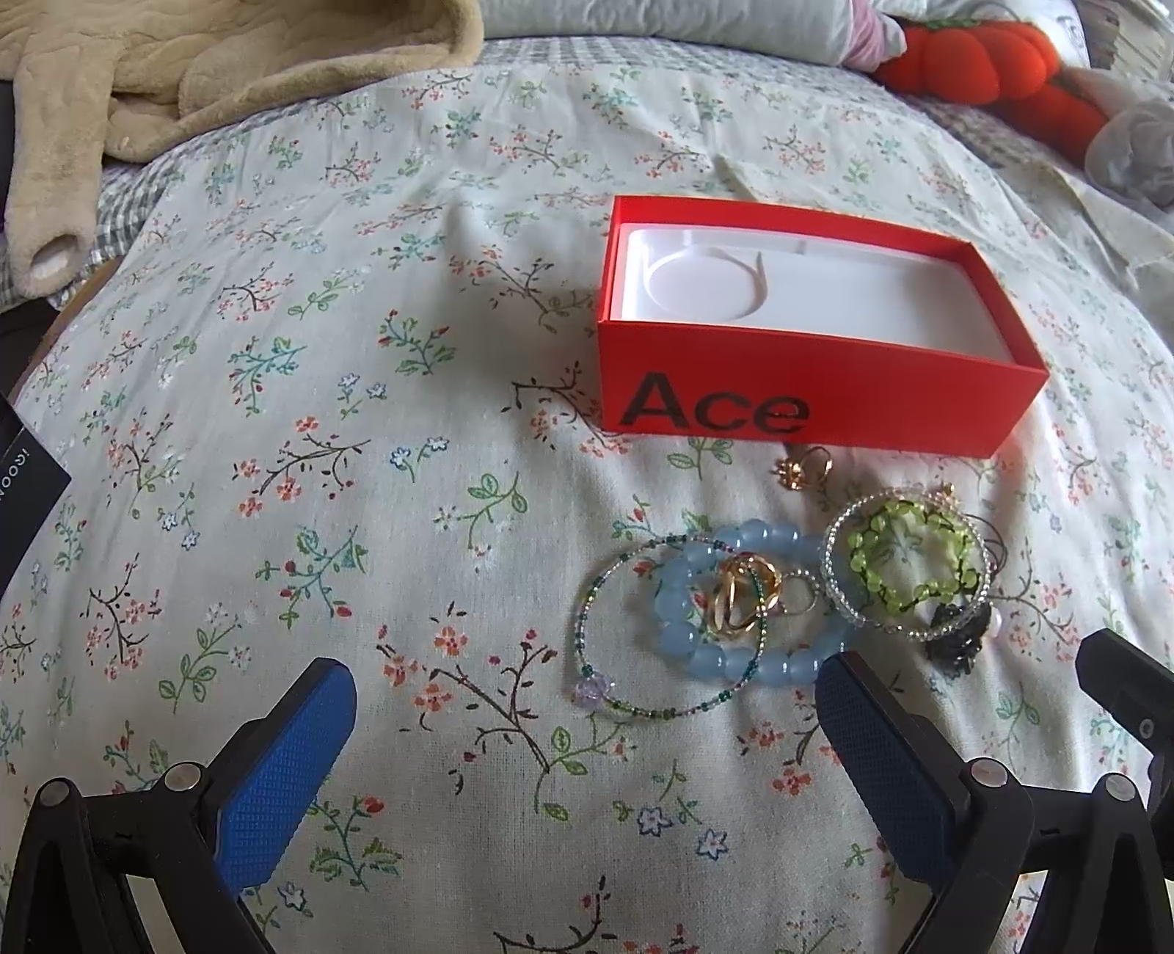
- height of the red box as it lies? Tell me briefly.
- It stands 5.7 cm high.
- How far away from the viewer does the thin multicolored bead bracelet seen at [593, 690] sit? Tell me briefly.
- The depth is 15.8 cm.
